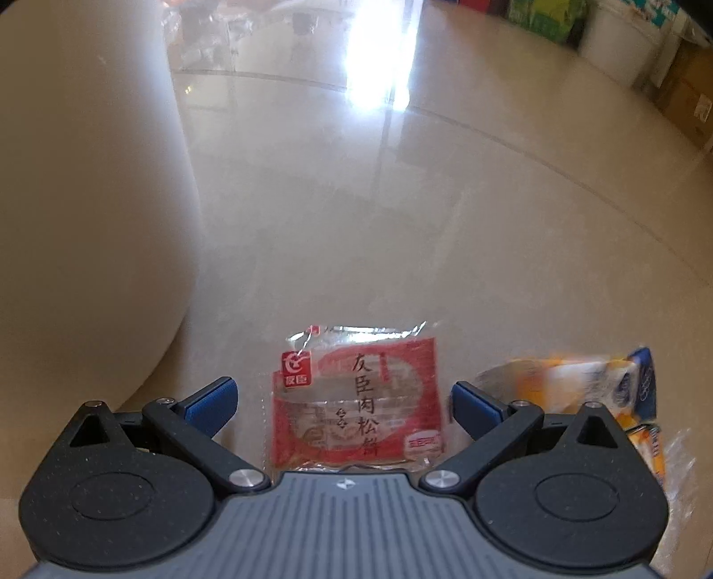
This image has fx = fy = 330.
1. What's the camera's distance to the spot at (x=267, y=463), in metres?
0.131 metres
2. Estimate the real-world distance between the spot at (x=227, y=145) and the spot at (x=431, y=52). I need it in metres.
0.327 metres
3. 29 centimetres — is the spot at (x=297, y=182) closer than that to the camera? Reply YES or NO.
YES
